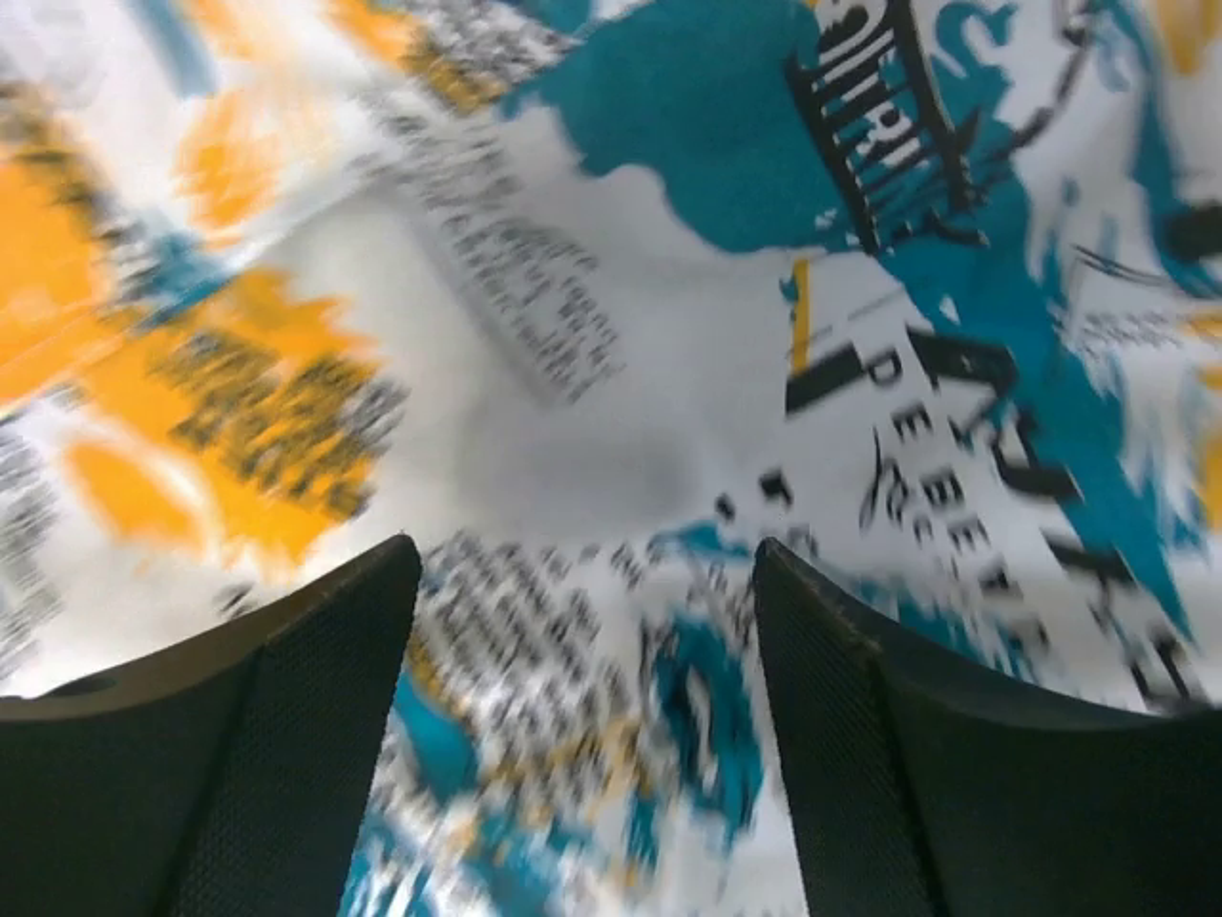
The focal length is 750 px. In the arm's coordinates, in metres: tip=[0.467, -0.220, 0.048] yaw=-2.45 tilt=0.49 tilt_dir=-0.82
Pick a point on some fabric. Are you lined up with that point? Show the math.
Fabric: at (604, 295)
Going straight down, the gripper lands at: (585, 520)
Error right in the image ≈ 0.004 m
Error up in the image ≈ 0.047 m
Image right, in the arm's axes = (cos(yaw), sin(yaw)) = (cos(-2.45), sin(-2.45)) = (-0.770, -0.638)
Image up, in the arm's axes = (-sin(yaw), cos(yaw)) = (0.638, -0.770)
Move = error right × image right + error up × image up = 0.004 × (-0.770, -0.638) + 0.047 × (0.638, -0.770) = (0.027, -0.039) m
New position = tip + move = (0.467, -0.220) + (0.027, -0.039) = (0.494, -0.259) m
Length of the move = √(0.027² + (-0.039)²) = 0.047 m
Lined up (within 0.02 m)? 0.047 ≥ 0.02, so no
